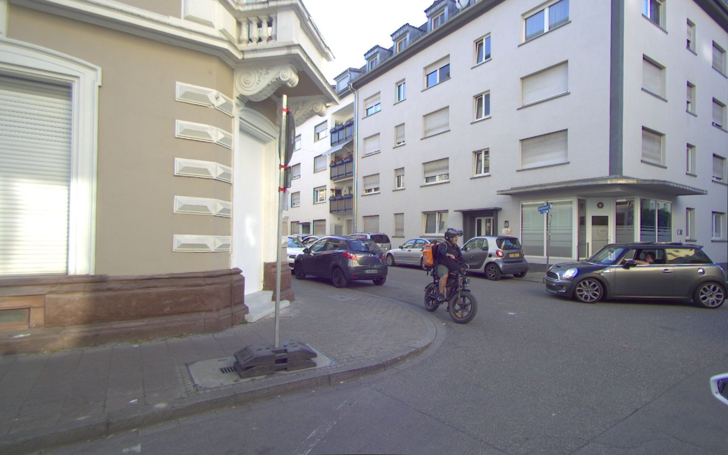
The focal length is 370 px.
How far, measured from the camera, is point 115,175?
5.07m

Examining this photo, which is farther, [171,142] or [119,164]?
[171,142]

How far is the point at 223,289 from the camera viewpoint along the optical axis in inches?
231

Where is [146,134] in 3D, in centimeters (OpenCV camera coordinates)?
(-310, -129, 527)

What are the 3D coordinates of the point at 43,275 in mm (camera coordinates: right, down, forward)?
(-4014, 546, 4641)

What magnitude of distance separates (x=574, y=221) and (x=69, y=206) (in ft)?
56.3

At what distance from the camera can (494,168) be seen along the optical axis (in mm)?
17776

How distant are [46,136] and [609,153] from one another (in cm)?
1578

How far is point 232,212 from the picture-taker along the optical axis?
673 cm

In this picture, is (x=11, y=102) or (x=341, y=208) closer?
(x=11, y=102)

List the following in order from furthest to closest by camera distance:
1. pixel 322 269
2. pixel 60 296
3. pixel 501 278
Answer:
pixel 501 278 → pixel 322 269 → pixel 60 296

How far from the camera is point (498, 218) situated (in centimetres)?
1762

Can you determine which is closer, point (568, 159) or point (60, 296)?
point (60, 296)

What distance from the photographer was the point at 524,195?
1646cm

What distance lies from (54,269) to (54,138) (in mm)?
1671

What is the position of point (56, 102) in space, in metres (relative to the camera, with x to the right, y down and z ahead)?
(-4.12, -1.63, 4.95)

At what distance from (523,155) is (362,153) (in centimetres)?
1340

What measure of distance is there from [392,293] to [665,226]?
1374 centimetres

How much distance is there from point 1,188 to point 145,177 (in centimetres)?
157

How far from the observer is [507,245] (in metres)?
13.4

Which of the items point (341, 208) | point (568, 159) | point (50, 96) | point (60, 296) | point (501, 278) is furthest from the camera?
point (341, 208)

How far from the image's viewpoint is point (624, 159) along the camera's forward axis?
13.9 meters

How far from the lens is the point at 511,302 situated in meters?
8.38
